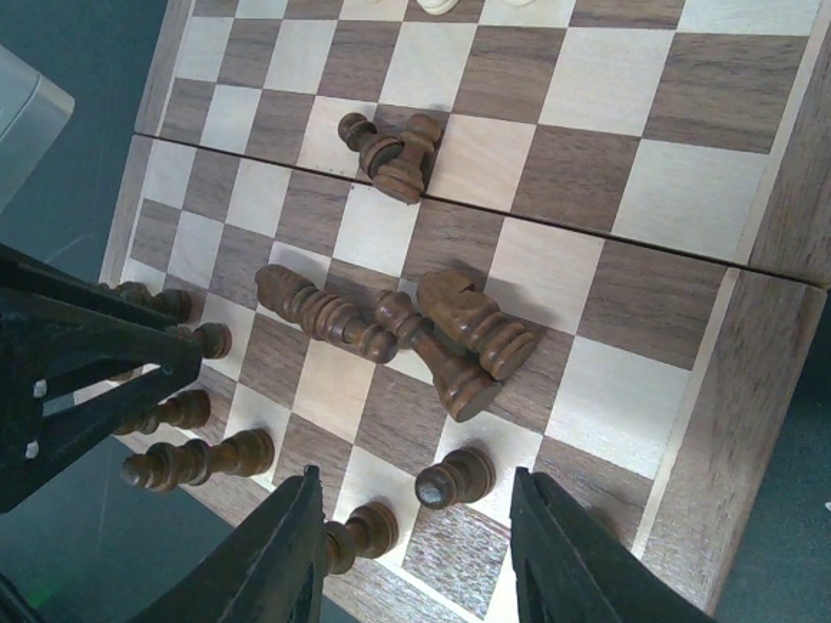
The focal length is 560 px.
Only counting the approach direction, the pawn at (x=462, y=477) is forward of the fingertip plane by forty-eight millimetres.
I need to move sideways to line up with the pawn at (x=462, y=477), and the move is thirteen millimetres right.
